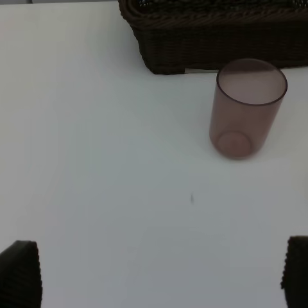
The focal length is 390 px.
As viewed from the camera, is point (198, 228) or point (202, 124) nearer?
point (198, 228)

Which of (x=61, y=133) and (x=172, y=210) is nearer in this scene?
(x=172, y=210)

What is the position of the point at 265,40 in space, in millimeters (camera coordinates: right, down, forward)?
(137, -141, 487)

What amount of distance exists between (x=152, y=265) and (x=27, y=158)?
195 millimetres

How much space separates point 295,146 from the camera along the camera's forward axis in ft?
1.528

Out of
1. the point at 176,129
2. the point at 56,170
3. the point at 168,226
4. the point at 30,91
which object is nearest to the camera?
the point at 168,226

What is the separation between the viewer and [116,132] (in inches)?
18.96

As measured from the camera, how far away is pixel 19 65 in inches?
22.22

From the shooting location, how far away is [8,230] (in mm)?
397

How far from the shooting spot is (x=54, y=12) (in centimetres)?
64.9

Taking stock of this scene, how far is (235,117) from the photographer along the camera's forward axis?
391 millimetres

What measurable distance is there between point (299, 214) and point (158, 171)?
0.154 m

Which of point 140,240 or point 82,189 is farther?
point 82,189

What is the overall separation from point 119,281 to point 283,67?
0.366 metres

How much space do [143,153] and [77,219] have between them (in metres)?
0.111

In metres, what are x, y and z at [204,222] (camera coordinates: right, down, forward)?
(0.052, 0.070, 0.402)

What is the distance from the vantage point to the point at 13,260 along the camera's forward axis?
0.098 m

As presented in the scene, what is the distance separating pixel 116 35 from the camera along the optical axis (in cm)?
60.7

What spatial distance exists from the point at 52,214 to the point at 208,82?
0.274 meters

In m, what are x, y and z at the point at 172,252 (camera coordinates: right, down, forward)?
(0.018, 0.096, 0.381)

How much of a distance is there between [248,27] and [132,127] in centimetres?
18.2

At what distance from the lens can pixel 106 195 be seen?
422mm

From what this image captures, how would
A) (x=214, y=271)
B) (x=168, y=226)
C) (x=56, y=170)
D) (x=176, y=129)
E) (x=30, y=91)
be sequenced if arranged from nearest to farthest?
(x=214, y=271)
(x=168, y=226)
(x=56, y=170)
(x=176, y=129)
(x=30, y=91)
